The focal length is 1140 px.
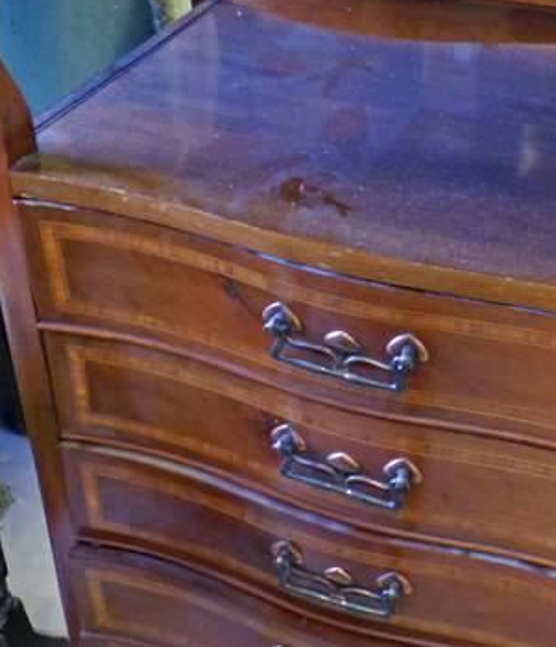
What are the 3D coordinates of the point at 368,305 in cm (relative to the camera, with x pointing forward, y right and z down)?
(65, 5, -1)

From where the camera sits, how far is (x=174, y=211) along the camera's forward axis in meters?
0.69

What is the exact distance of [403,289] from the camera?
0.64 m

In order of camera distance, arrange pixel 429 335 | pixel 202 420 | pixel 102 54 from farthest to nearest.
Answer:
1. pixel 102 54
2. pixel 202 420
3. pixel 429 335

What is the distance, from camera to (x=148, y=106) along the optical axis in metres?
0.80

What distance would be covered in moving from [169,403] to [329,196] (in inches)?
7.9

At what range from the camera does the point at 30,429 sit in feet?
2.85

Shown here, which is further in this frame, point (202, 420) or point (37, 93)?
point (37, 93)

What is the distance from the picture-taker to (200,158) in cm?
73

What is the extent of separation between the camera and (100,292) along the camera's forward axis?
0.77 m

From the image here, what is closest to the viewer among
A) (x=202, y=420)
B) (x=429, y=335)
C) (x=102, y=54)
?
(x=429, y=335)

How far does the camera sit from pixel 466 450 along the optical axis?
70cm

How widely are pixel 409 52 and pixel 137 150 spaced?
245mm

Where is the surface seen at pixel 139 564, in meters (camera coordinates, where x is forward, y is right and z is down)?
(0.90, -0.11, 0.19)

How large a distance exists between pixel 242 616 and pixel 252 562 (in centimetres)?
5

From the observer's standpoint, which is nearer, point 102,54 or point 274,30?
point 274,30

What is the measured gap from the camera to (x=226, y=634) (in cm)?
89

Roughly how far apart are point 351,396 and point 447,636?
22 centimetres

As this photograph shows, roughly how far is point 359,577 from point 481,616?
90 mm

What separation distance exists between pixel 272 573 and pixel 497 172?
0.34 meters

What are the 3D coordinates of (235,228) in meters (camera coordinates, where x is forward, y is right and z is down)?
(0.67, -0.02, -0.05)

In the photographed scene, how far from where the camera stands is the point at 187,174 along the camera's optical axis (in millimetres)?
718

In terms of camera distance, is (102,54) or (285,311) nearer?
(285,311)
